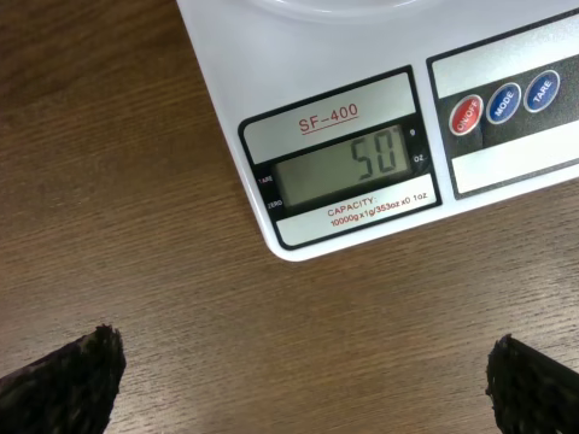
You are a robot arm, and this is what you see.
Of the two, the spot at pixel (410, 261) and the spot at pixel (357, 53), the one nearest the camera is the spot at pixel (357, 53).
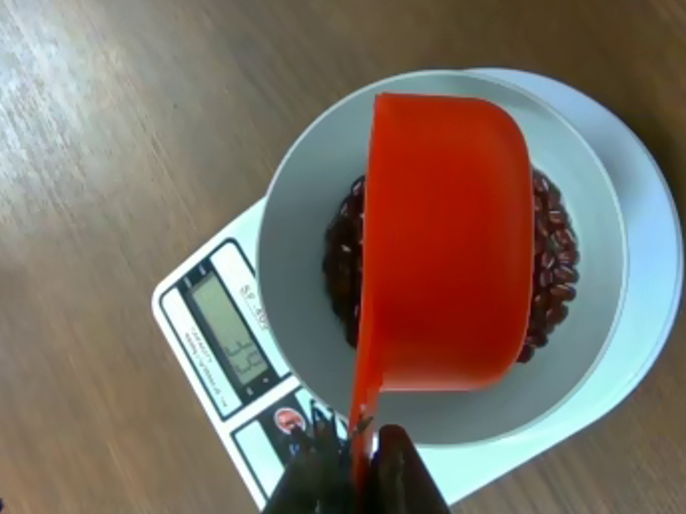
Of the two, the spot at pixel (130, 281) and the spot at pixel (647, 132), the one nearest the camera is the spot at pixel (647, 132).
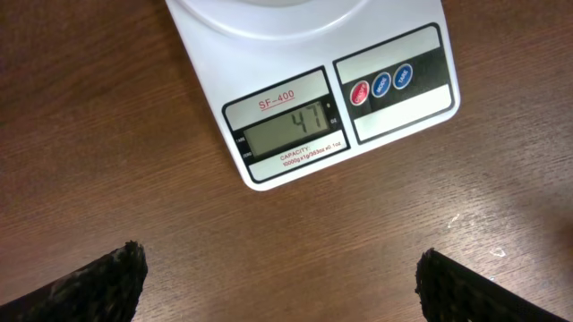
Of the two, the spot at pixel (380, 56) and the spot at pixel (291, 249), the one nearest the camera is the spot at pixel (380, 56).
